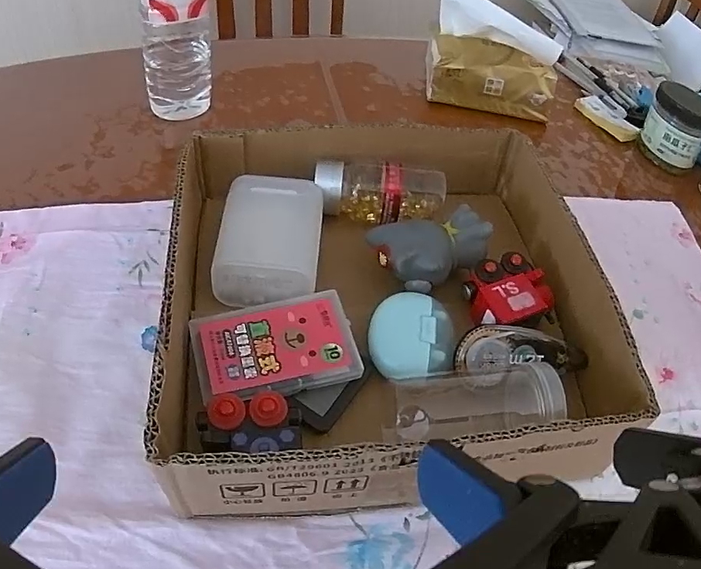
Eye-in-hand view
I'd like to know which is nearer the camera: the surface at 641,530 or the surface at 153,15.
Answer: the surface at 641,530
depth check: the surface at 385,129 beyond the surface at 80,155? (Y/N)
Answer: N
Tell me the distance from the viewpoint to the surface at 540,151.
Answer: around 21.2 inches
Checking: how far is the surface at 84,67 from my camera right now?
Answer: around 22.8 inches
What's the distance between the surface at 80,155 and the surface at 509,436?
Answer: around 16.9 inches
